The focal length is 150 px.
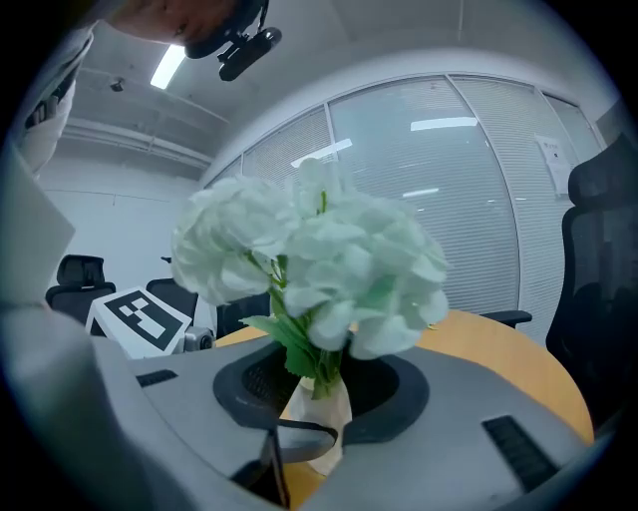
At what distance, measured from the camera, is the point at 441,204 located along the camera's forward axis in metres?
0.707

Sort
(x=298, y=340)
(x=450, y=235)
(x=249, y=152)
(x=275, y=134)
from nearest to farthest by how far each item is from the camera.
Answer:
(x=298, y=340), (x=450, y=235), (x=275, y=134), (x=249, y=152)

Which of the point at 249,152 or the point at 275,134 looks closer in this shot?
the point at 275,134

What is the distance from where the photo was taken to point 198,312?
174.3cm

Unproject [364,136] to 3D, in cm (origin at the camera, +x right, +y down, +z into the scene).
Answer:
(31.3, -85.0, 89.2)

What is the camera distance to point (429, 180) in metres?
0.728

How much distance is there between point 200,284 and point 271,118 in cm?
205.0

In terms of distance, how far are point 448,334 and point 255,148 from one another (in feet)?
6.891

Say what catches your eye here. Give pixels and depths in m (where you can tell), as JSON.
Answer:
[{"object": "green stems", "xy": [319, 364], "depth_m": 0.088}, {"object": "blooms", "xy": [310, 260]}]

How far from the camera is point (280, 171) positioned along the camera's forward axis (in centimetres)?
122.6

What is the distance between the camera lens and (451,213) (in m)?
0.683

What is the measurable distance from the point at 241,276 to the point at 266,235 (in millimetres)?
24

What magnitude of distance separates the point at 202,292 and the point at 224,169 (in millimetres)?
2329

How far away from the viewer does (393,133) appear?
802mm

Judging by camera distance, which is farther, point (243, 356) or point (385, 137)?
point (385, 137)

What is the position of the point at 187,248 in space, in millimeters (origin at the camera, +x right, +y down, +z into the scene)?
(-66, -4, 61)

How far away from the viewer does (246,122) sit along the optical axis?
151.7 centimetres

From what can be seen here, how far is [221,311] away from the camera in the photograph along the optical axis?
1.045 m
